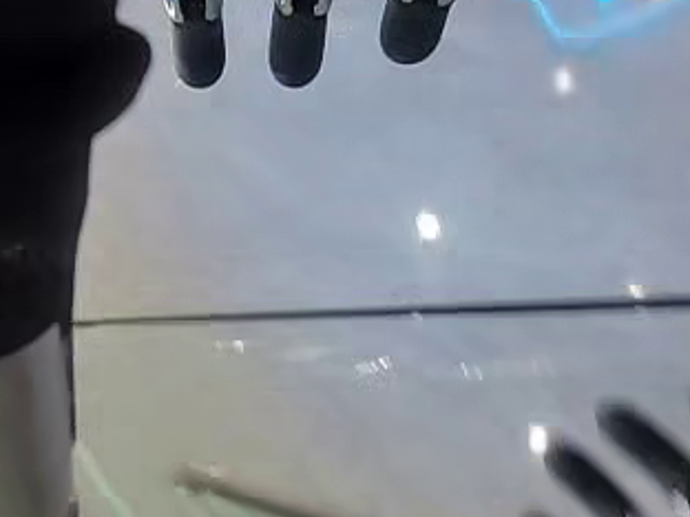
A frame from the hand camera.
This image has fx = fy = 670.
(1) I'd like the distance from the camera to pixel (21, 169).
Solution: 52 mm, roughly.
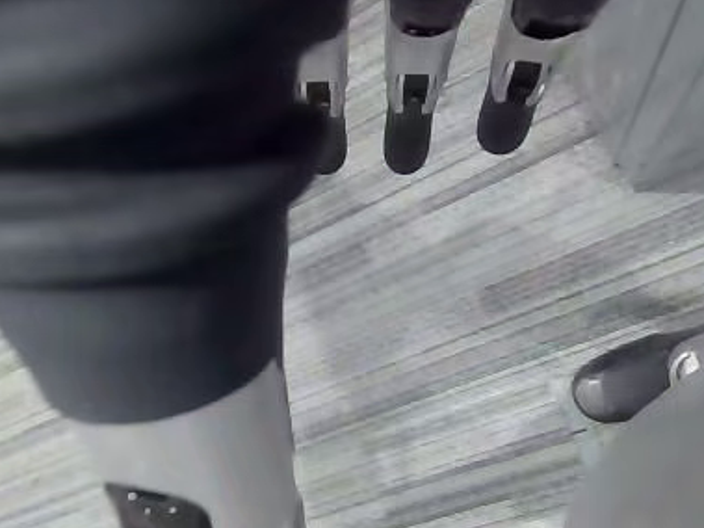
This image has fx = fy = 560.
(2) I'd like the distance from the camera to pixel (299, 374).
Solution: 677 mm, roughly.
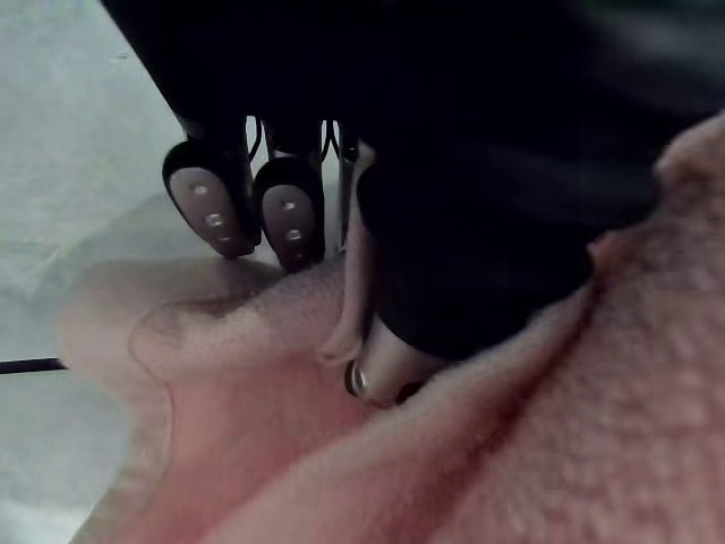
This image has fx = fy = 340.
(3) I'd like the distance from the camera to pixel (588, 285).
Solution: 68 mm, roughly.
